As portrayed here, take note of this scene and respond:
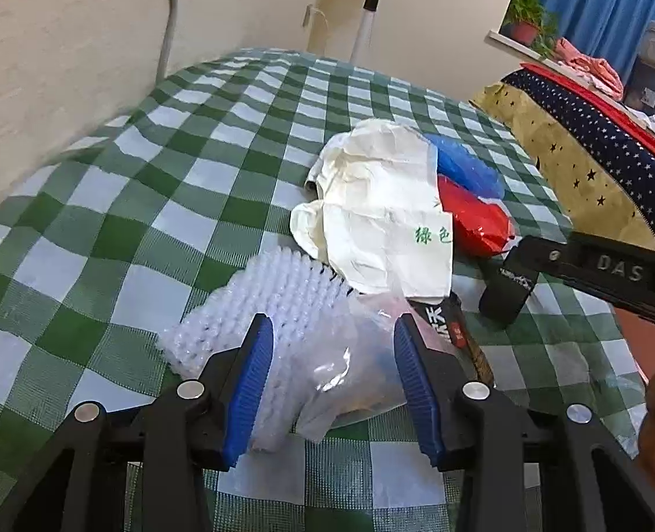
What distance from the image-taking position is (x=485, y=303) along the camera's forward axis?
0.20m

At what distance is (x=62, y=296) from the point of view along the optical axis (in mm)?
129

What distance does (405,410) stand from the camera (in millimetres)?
152

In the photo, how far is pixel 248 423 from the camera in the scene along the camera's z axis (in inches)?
3.29

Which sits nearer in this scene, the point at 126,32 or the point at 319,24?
the point at 126,32

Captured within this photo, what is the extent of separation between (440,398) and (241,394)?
0.157 feet

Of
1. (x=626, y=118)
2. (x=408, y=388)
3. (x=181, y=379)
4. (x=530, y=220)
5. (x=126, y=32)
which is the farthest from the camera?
(x=626, y=118)

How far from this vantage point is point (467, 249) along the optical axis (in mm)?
242

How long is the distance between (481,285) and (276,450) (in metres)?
0.17

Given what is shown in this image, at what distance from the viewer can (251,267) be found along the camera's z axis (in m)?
0.17

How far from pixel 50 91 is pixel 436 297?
284 mm

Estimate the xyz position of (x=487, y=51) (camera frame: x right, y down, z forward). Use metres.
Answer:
(0.712, -0.938, 1.265)

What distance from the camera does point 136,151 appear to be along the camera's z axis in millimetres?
206

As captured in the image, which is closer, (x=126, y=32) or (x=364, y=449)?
(x=364, y=449)

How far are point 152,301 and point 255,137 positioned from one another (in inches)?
7.12

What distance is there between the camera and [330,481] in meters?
0.12

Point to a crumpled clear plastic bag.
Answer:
(352, 371)

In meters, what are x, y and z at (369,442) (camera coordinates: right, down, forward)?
(0.017, 0.074, 0.136)
